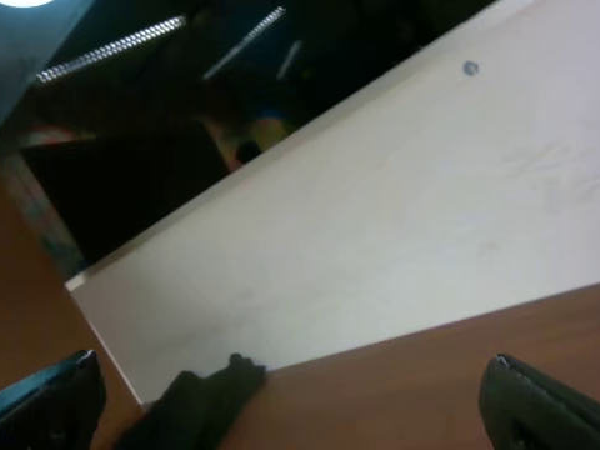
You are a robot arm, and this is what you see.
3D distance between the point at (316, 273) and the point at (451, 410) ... 32.8 centimetres.
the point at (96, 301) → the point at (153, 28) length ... 67.9 centimetres.
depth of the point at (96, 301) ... 103.7 centimetres.
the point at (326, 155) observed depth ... 65.8 centimetres.
